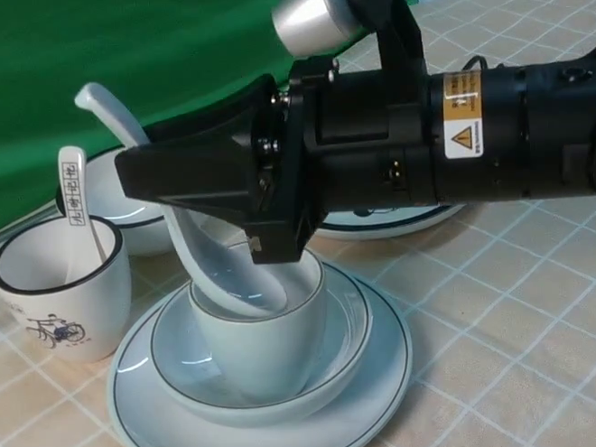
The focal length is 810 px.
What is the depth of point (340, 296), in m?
0.484
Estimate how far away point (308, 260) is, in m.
0.442
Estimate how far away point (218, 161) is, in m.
0.348
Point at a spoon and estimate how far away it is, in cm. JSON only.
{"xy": [237, 284], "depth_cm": 43.6}
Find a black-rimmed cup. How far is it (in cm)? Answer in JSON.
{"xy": [69, 310], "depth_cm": 47.0}
